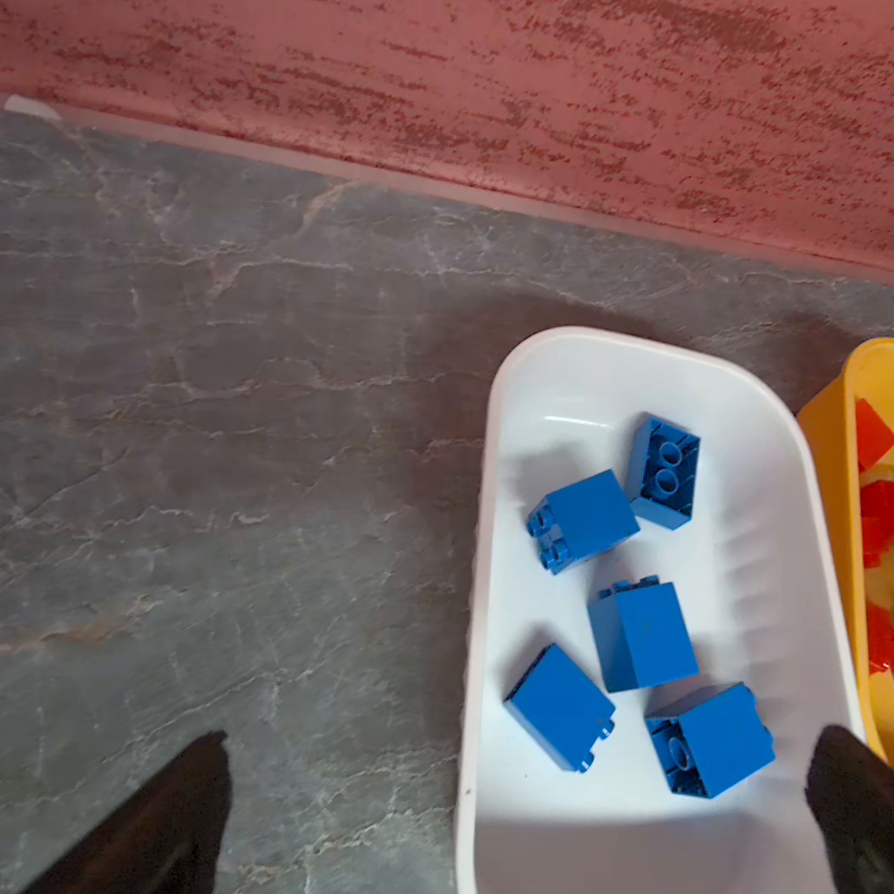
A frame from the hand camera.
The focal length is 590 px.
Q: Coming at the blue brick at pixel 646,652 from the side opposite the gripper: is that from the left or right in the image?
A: Right.
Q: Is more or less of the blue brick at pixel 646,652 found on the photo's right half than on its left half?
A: More.
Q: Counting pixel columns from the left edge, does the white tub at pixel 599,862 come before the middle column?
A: No.
